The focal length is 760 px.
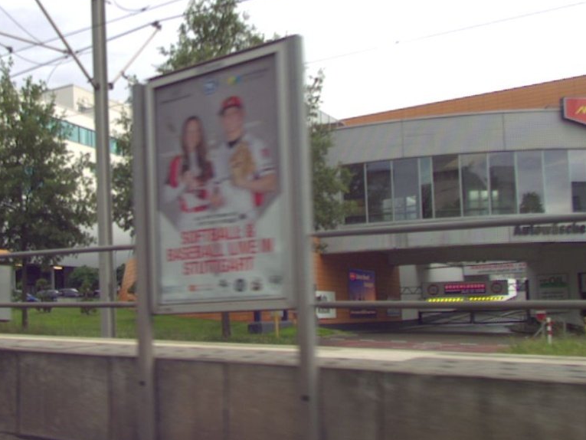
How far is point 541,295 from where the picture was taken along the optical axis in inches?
184

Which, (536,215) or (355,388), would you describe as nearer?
(536,215)

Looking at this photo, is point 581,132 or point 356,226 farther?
point 581,132

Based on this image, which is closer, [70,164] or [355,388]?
[355,388]

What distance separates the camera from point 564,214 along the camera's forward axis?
4.61 metres

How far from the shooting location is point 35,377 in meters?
6.67

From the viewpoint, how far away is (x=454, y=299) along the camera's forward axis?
482cm

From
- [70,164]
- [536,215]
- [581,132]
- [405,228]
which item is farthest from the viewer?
[581,132]

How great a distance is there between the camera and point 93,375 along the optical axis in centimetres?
631

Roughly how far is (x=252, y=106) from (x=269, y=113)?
147 mm

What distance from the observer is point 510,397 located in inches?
185

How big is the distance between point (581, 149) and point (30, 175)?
28.6 meters

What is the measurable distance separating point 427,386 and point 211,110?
2528 millimetres

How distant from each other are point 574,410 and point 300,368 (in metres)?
1.67

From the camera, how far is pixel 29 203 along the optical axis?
113ft

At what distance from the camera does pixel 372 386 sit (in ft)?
16.7

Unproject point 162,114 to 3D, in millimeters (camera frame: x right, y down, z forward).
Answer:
(-1053, -825, 6131)

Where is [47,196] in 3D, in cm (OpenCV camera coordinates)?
(-1125, -112, 3404)

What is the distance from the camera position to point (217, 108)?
19.2 feet

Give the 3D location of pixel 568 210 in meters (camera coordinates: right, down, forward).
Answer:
(1.45, -0.04, 4.57)

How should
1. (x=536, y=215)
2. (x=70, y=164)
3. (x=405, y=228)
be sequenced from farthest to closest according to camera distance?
(x=70, y=164), (x=405, y=228), (x=536, y=215)

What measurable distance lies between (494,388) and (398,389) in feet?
1.88

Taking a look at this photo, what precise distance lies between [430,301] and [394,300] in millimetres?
221
